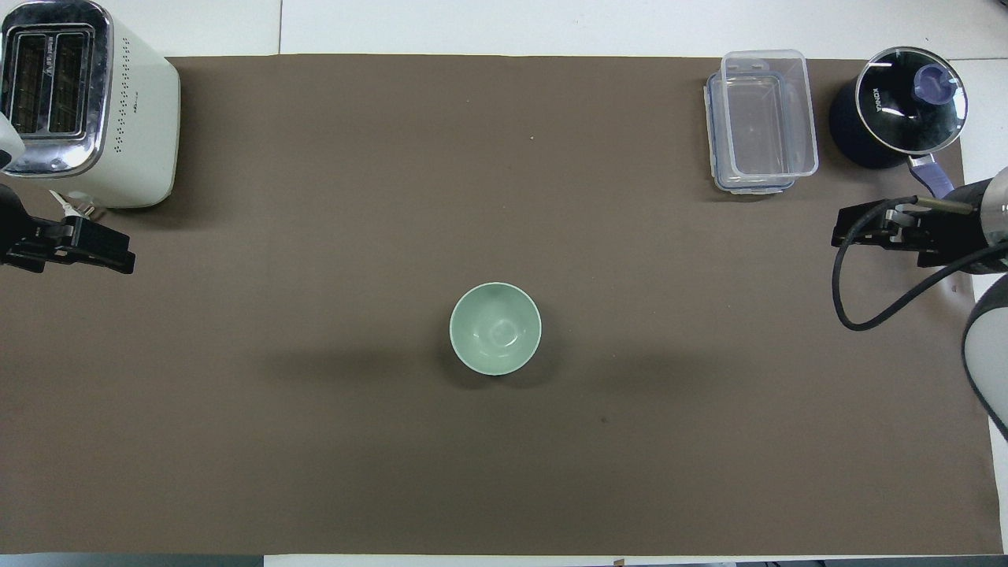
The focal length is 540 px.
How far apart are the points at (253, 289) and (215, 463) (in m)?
0.269
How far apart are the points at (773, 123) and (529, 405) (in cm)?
60.6
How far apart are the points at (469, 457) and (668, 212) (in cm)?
50.2
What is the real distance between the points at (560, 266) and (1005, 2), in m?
0.870
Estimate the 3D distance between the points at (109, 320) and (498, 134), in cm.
68.5
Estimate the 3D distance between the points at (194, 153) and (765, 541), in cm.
108.8
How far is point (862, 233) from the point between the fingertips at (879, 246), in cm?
10.2
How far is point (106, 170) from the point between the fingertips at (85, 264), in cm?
26.0
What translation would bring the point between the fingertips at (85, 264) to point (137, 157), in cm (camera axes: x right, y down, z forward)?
-10.6, -16.2, 23.3
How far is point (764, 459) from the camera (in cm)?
82.2
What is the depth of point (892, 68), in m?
0.853
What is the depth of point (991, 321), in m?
0.285
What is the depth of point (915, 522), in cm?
81.5
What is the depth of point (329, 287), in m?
0.857
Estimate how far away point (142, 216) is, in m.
0.870
